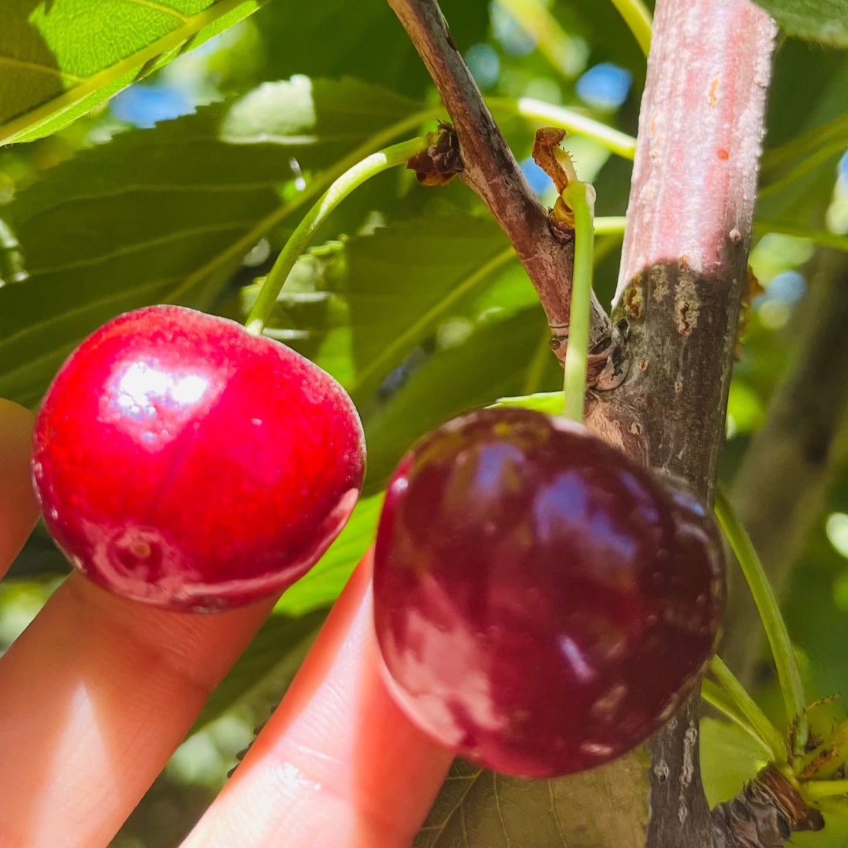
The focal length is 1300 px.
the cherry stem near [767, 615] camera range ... 11.1 cm
